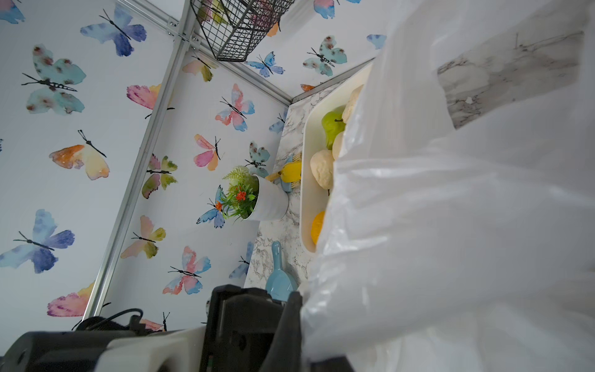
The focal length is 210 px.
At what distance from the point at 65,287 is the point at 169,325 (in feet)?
0.924

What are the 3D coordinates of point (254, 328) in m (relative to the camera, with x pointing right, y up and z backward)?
(-0.026, -0.077, -0.120)

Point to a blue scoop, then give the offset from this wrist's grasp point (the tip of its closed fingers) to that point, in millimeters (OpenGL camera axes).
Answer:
(280, 280), offset (-50, -189, -465)

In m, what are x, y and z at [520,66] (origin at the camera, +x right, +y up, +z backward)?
(0.311, 0.155, -0.291)

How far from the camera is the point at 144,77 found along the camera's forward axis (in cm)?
59.9

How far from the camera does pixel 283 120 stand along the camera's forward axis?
86.7cm

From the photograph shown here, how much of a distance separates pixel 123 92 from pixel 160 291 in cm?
55.5

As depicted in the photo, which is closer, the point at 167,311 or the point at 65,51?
the point at 65,51

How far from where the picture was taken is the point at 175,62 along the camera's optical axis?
1.994ft

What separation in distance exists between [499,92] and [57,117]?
2.991ft

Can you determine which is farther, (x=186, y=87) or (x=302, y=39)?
(x=186, y=87)

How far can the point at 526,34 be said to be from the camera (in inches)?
11.64

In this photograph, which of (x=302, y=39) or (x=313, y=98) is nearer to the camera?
(x=302, y=39)

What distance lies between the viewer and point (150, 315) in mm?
626

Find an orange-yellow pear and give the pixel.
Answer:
(317, 227)

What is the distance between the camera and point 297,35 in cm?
54.7

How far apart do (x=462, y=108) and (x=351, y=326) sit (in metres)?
0.378

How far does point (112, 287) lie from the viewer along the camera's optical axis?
0.576 m

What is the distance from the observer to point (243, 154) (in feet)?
2.557
